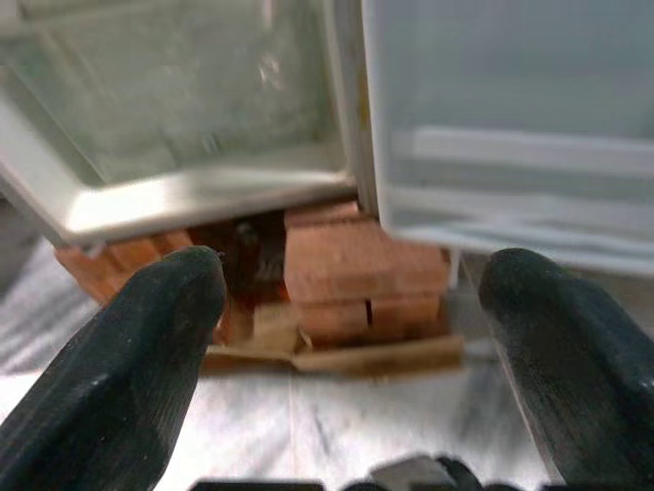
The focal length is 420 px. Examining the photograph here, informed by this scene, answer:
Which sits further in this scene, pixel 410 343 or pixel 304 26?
pixel 410 343

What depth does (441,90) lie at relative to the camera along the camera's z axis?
316 millimetres

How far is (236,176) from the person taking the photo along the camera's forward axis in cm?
60.1

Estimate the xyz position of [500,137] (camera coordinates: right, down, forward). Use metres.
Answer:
(0.133, -0.085, 0.325)

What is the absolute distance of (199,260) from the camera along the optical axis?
8.7cm

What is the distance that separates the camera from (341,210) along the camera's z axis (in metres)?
0.60

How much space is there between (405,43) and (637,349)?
0.929ft

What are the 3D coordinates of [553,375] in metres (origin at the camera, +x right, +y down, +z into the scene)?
(0.041, 0.024, 0.076)

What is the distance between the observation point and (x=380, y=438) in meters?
0.59

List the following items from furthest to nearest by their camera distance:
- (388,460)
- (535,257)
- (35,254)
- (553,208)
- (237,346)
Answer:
(35,254)
(237,346)
(388,460)
(553,208)
(535,257)

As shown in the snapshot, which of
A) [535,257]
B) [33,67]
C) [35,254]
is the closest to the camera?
[535,257]

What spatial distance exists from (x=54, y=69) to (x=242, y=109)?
0.23m

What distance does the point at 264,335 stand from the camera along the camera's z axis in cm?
72.1

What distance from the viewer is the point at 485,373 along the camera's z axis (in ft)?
2.06

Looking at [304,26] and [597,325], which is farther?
[304,26]

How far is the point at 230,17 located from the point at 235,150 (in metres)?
0.19

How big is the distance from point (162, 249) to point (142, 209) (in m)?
0.08

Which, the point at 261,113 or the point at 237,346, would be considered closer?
the point at 261,113

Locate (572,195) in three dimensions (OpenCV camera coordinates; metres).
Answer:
(0.198, -0.041, 0.338)

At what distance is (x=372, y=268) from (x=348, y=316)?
9.8 centimetres

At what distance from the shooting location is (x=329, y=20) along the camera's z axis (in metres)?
0.40

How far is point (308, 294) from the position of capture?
0.57 m

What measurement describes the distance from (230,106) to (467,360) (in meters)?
0.51
